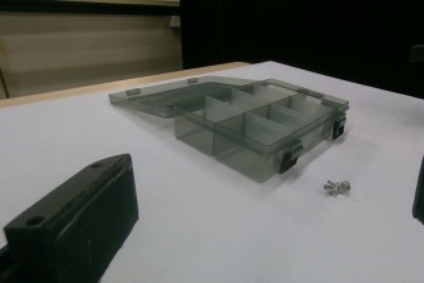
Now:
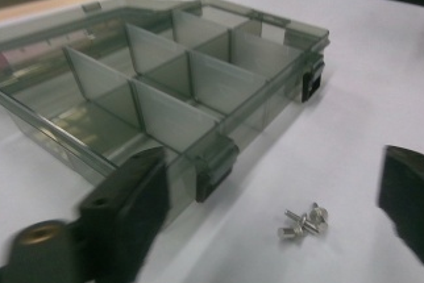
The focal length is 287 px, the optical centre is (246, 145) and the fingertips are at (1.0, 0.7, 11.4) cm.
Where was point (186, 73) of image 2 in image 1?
[266, 115]
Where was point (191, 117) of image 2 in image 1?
[278, 130]
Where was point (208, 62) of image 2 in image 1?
[282, 109]
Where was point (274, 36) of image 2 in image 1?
[314, 103]
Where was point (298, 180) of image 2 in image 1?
[332, 173]
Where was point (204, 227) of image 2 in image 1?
[283, 185]
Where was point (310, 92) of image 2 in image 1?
[337, 135]
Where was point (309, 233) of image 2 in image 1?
[340, 193]
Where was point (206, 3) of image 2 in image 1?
[270, 82]
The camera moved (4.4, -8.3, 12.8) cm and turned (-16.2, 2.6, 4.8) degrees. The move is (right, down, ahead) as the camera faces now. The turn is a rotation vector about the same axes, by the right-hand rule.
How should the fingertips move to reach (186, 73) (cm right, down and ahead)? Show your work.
In image 1: (266, 115)
Lens distortion: small
Corrected for the turn = (266, 115) rotated by (16.2, -2.6, -4.8) degrees = (248, 27)
Disparity in x = 248 - 186 = 62 px
Pixels from centre = 248 - 246 = 2 px
Depth = (focal length × move right - pixels from centre × move ahead) / disparity = (287 × 4.4 - 2 × 12.8) / 62 = (1262.8 - 25.6) / 62 = 1237.2 / 62 = 20.0 cm
Right of the camera = (x - centre x) × depth / focal length = (186 - 246) × 20.0 / 287 = -4.2 cm
Down from the camera = (y - centre y) × depth / focal length = (73 - 145) × 20.0 / 287 = -5.0 cm
Offset = (right, down, depth) - fingertips = (-4.2, -5.0, 20.0) - (1.0, 0.7, 11.4) = (-5.2, -5.7, 8.6) cm
Is that point where the fingertips would close? no
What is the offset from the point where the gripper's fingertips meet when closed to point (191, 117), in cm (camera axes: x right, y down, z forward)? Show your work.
In image 1: (278, 130)
Lens distortion: small
Corrected for the turn = (278, 130) rotated by (16.2, -2.6, -4.8) degrees = (261, 43)
Disparity in y = 43 - 117 = -74 px
Pixels from centre = 43 - 145 = -102 px
Depth = (focal length × move down - pixels from centre × move ahead) / disparity = (287 × (-8.3) - (-102) × 12.8) / (-74) = (-2382.1 - (-1305.6)) / (-74) = -1076.5 / (-74) = 14.5 cm
Right of the camera = (x - centre x) × depth / focal length = (191 - 246) × 14.5 / 287 = -2.8 cm
Down from the camera = (y - centre y) × depth / focal length = (117 - 145) × 14.5 / 287 = -1.4 cm
Offset = (right, down, depth) - fingertips = (-2.8, -1.4, 14.5) - (1.0, 0.7, 11.4) = (-3.8, -2.1, 3.1) cm
Is that point where the fingertips would close? no
